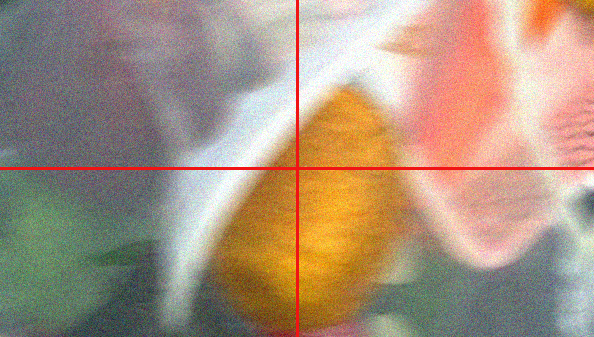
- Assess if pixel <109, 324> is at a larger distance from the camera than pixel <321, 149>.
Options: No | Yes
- No
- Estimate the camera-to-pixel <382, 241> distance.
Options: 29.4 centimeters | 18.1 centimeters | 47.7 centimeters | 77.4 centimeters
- 18.1 centimeters
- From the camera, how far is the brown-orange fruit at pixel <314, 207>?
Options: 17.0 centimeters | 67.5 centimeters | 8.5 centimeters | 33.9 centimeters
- 17.0 centimeters
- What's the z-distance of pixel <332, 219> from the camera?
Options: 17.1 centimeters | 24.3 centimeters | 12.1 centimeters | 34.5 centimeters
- 17.1 centimeters
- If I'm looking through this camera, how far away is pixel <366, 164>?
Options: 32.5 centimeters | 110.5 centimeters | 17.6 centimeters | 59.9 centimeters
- 17.6 centimeters
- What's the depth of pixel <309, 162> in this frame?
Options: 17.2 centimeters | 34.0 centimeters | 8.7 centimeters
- 17.2 centimeters
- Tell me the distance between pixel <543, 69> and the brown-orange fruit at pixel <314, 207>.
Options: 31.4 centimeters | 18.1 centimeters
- 31.4 centimeters
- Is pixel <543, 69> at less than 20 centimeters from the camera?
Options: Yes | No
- No
